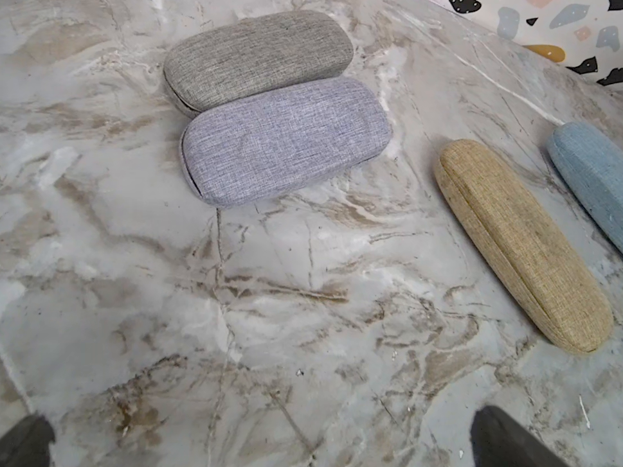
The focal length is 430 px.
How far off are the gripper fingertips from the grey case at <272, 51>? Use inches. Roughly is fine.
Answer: ~10 inches
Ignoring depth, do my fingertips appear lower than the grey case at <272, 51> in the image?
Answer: yes
